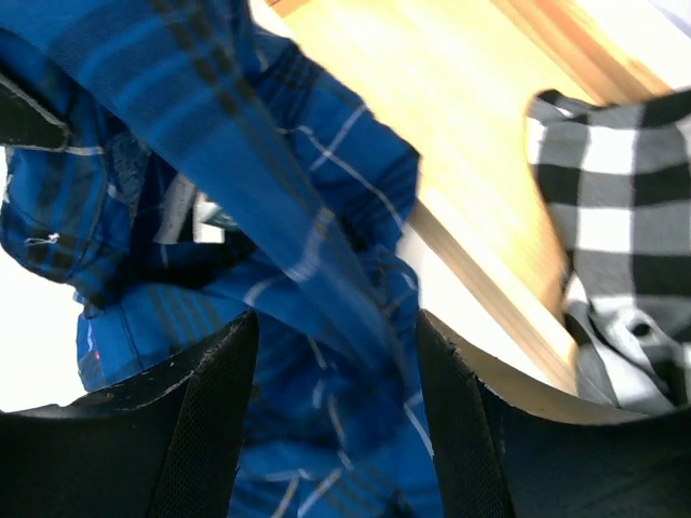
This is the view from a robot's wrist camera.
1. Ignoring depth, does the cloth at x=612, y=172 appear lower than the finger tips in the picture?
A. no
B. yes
A. no
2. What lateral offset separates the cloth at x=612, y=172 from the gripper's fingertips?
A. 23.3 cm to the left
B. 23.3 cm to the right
B. 23.3 cm to the right
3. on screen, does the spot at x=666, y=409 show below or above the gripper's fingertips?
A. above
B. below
B. below
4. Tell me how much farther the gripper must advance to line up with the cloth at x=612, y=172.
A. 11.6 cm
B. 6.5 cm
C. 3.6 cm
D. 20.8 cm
D. 20.8 cm
